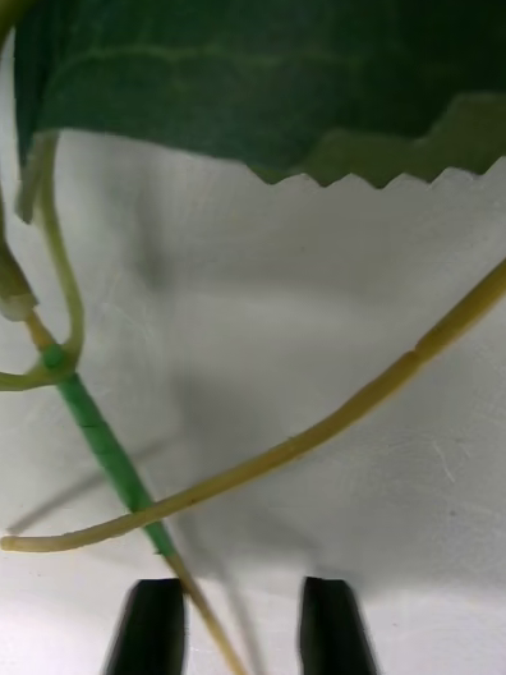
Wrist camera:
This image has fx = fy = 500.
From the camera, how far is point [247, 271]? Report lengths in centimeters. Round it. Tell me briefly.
Approximately 8 centimeters.
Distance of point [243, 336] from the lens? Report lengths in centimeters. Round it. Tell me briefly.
9 centimeters from the camera.
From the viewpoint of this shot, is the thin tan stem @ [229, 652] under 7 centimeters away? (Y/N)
N
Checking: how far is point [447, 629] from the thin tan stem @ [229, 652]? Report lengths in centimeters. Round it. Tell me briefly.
Around 5 centimeters.
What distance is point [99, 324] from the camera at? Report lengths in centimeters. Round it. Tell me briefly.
I'd estimate 9 centimeters.
